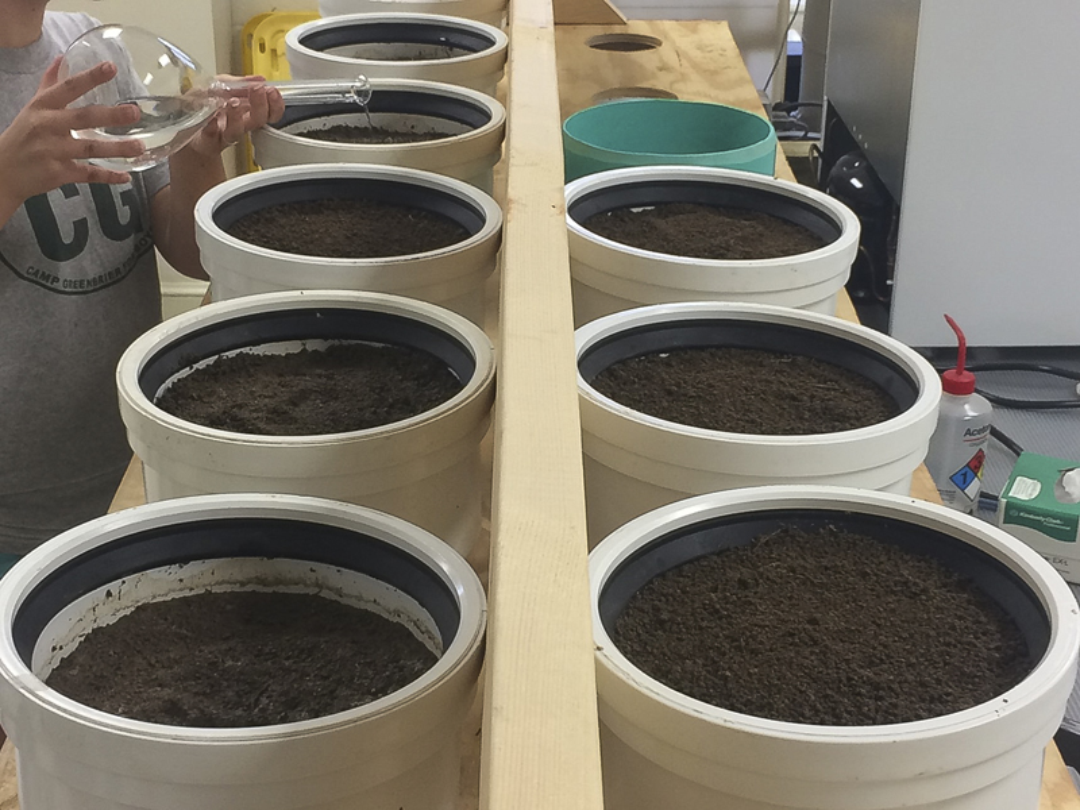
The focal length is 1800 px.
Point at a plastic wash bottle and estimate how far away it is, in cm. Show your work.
Position in the image: (960, 435)
Opposite edges: (955, 321), (959, 509)
Size in pixels = √((959 - 955)² + (509 - 321)²) = 188 px
True size ≈ 17.9 cm
Distance = focal length · true size / size in pixels = 1800 · 17.9 / 188 = 171.4 cm
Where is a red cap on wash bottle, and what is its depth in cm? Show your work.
Position in the image: (959, 374)
Opposite edges: (951, 317), (959, 396)
Size in pixels = √((959 - 951)² + (396 - 317)²) = 79 px
True size ≈ 7.5 cm
Distance = focal length · true size / size in pixels = 1800 · 7.5 / 79 = 170.9 cm
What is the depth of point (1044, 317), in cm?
195.3
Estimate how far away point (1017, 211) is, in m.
1.894
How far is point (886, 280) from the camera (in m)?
2.000
